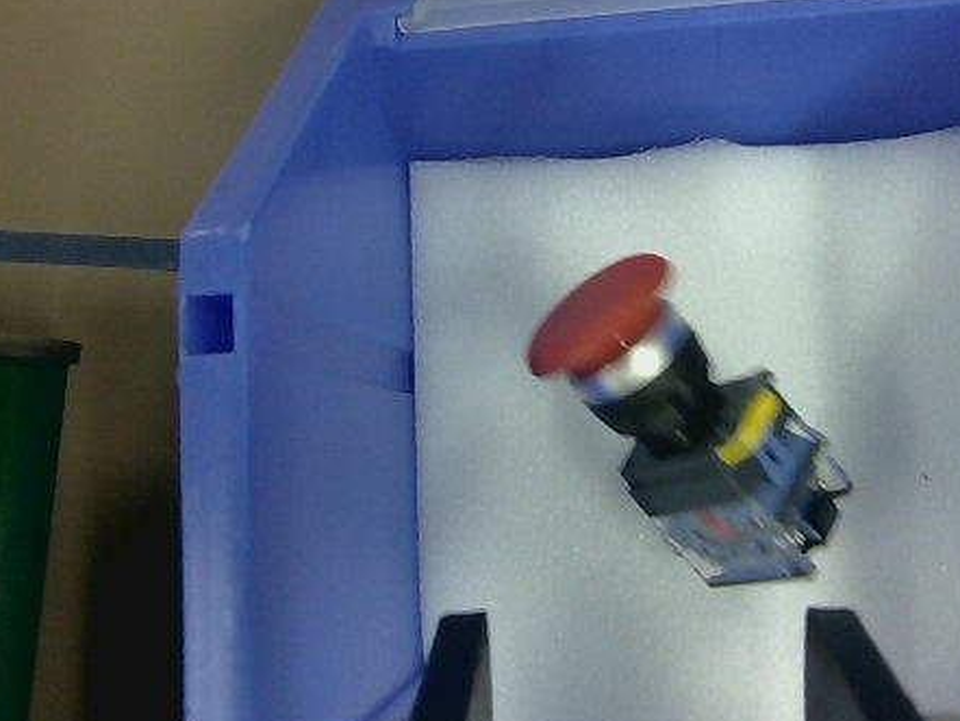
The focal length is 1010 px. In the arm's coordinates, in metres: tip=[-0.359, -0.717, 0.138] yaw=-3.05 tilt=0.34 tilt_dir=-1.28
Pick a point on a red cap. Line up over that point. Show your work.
Red cap: at (613, 311)
Where the gripper would land: (648, 610)
Gap right in the image ~ -0.005 m
Gap up in the image ~ 0.069 m
Image right, in the arm's axes = (cos(yaw), sin(yaw)) = (cos(-3.05), sin(-3.05)) = (-0.996, -0.091)
Image up, in the arm's axes = (-sin(yaw), cos(yaw)) = (0.091, -0.996)
Move = gap right * image right + gap up * image up = -0.005 * (-0.996, -0.091) + 0.069 * (0.091, -0.996) = (0.011, -0.068) m
New position = tip + move = (-0.359, -0.717) + (0.011, -0.068) = (-0.348, -0.785) m
Length of the move = sqrt(0.011**2 + (-0.068)**2) = 0.069 m
Lined up before moving (within 0.02 m)? 0.069 >= 0.02, so no
